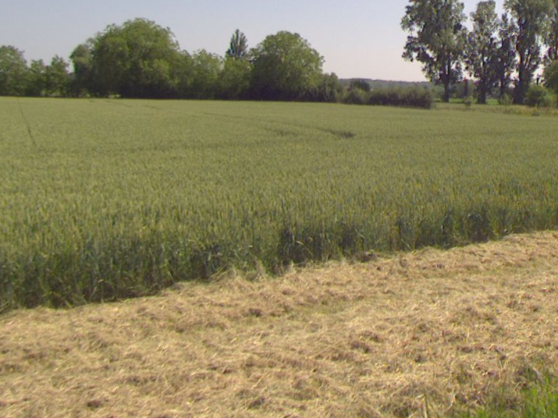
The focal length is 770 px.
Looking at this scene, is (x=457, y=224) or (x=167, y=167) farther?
(x=167, y=167)

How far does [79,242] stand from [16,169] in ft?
27.7

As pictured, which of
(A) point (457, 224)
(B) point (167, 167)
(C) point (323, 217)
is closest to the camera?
(C) point (323, 217)

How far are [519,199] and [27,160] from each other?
35.3 ft

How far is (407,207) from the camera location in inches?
408

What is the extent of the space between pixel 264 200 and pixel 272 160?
7444mm

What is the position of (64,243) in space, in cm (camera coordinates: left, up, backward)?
(209, -31, -801)

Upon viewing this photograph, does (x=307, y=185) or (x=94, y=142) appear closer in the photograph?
(x=307, y=185)

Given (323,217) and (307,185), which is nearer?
(323,217)

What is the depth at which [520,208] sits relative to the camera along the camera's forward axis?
11567 mm

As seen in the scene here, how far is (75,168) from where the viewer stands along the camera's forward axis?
53.6 feet

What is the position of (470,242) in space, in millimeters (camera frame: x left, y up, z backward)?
(-2708, -450, -10778)

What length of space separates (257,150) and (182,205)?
36.7 ft

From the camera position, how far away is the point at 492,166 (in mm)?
15791

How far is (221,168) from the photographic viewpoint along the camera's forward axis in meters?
16.2

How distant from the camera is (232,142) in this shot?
23665 millimetres

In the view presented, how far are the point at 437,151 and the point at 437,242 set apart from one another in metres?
9.92

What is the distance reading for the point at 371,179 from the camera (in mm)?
13121

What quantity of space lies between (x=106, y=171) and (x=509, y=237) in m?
7.84

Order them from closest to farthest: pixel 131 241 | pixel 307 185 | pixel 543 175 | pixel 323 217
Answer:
pixel 131 241, pixel 323 217, pixel 307 185, pixel 543 175

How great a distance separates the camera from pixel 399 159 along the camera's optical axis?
722 inches

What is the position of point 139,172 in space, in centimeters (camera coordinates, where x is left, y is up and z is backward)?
(275, 73, -1594)

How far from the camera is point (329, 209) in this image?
972cm
